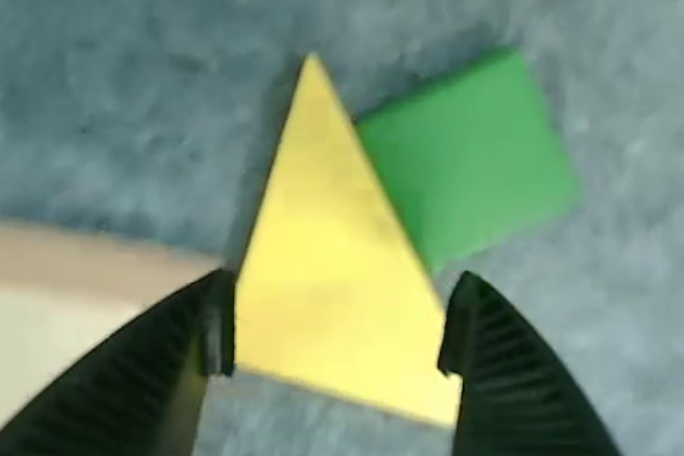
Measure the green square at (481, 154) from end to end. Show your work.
Real size: about 3.5 cm
Endpoints: (389, 197), (549, 124)
Size in pixels = sqrt((549 - 389)^2 + (197 - 124)^2) = 176 px
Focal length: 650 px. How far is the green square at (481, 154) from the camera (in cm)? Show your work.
Depth = focal length * real size / size in pixels = 650 * 3.5 / 176 = 12.9 cm
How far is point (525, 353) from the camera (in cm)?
9.8
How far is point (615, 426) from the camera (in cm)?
15.5
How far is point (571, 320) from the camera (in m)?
0.15
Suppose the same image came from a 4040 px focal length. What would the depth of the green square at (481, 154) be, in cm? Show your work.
Depth = focal length * real size / size in pixels = 4040 * 3.5 / 176 = 80.3 cm
